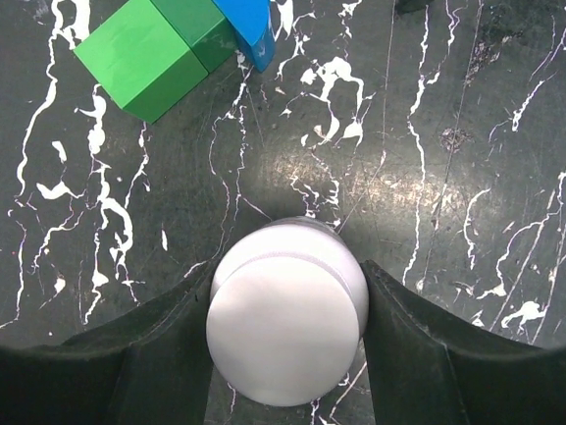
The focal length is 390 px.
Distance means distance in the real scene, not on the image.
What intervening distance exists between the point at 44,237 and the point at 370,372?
0.564 feet

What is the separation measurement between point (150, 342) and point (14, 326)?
0.566 feet

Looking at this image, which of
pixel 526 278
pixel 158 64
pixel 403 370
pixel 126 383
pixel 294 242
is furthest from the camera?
pixel 526 278

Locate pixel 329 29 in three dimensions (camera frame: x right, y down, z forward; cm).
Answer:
(2.3, -8.9, 18.8)

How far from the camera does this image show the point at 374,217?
0.619ft

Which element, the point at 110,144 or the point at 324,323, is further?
the point at 110,144

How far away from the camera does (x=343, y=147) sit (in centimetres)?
18.9

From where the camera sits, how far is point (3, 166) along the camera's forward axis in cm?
19.8

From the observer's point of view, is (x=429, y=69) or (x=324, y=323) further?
(x=429, y=69)

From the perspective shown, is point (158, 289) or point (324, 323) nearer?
point (324, 323)

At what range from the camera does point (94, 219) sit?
19.6 cm

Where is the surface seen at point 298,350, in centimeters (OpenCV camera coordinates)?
(0.4, 3.7, 10.3)

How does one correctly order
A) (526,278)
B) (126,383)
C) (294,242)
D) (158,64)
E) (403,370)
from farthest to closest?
1. (526,278)
2. (158,64)
3. (294,242)
4. (403,370)
5. (126,383)

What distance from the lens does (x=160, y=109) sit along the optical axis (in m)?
0.187

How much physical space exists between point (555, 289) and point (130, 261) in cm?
21.3

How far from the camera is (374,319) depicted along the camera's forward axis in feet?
0.384

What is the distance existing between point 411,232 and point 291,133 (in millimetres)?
76

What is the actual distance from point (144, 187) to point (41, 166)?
5.4 centimetres

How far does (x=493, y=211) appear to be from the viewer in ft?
0.608

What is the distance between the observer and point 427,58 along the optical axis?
7.30 inches

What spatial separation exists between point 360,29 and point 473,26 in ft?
0.179

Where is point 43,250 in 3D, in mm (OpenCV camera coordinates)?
(-122, 20, 198)

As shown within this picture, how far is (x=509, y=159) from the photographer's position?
0.184 meters
